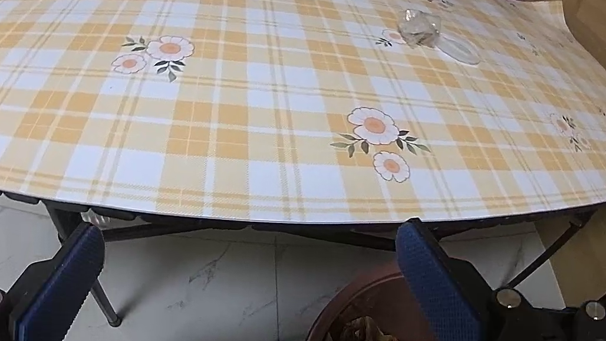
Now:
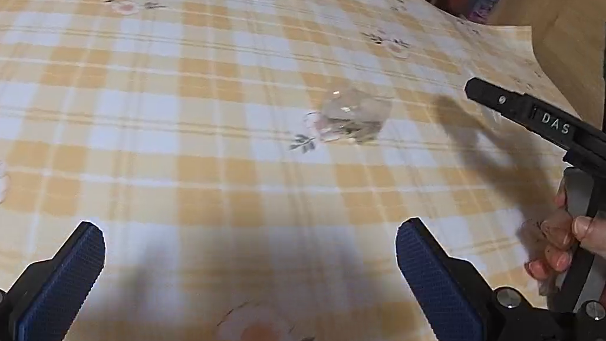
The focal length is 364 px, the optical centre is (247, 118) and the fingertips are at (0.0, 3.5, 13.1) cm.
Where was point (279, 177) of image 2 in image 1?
[372, 55]
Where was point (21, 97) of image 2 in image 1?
[188, 8]
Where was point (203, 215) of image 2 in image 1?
[328, 66]
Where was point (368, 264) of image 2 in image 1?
[436, 102]
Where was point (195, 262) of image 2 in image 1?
[328, 85]
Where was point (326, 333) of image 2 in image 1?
[416, 130]
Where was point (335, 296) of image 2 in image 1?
[418, 113]
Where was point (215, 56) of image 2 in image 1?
out of view
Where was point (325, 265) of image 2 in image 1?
[409, 98]
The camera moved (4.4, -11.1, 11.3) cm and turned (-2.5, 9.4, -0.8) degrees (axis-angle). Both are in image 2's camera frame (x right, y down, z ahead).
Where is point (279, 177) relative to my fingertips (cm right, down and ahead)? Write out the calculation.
In image 1: (372, 55)
Lens distortion: small
Without the rotation = (372, 55) rotated by (2.5, -9.4, 0.8) degrees = (310, 43)
Disparity in y = 43 - 177 = -134 px
Pixels from centre = 43 - 118 = -75 px
Depth = (focal length * move down - pixels from centre * move ahead) / disparity = (364 * (-11.1) - (-75) * 11.3) / (-134) = (-4040.4 - (-847.5)) / (-134) = -3192.9 / (-134) = 23.8 cm
Right of the camera = (x - centre x) * depth / focal length = (279 - 247) * 23.8 / 364 = 2.1 cm
Down from the camera = (y - centre y) * depth / focal length = (177 - 118) * 23.8 / 364 = 3.9 cm
From the fingertips = (right, down, depth) - fingertips = (2.1, 3.9, 23.8) - (0.0, 3.5, 13.1) = (2.1, 0.4, 10.7) cm
Between the fingers? no
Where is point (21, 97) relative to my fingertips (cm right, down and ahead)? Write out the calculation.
In image 1: (188, 8)
Lens distortion: noticeable, but triangulation still works here
Without the rotation = (188, 8) rotated by (2.5, -9.4, 0.8) degrees = (125, -16)
Disparity in y = -16 - 97 = -113 px
Pixels from centre = -16 - 118 = -134 px
Depth = (focal length * move down - pixels from centre * move ahead) / disparity = (364 * (-11.1) - (-134) * 11.3) / (-113) = (-4040.4 - (-1514.2)) / (-113) = -2526.2 / (-113) = 22.4 cm
Right of the camera ≈ -16.2 cm
Down from the camera ≈ -1.5 cm
From the fingertips = (right, down, depth) - fingertips = (-16.2, -1.5, 22.4) - (0.0, 3.5, 13.1) = (-16.2, -5.0, 9.3) cm
Between the fingers? no
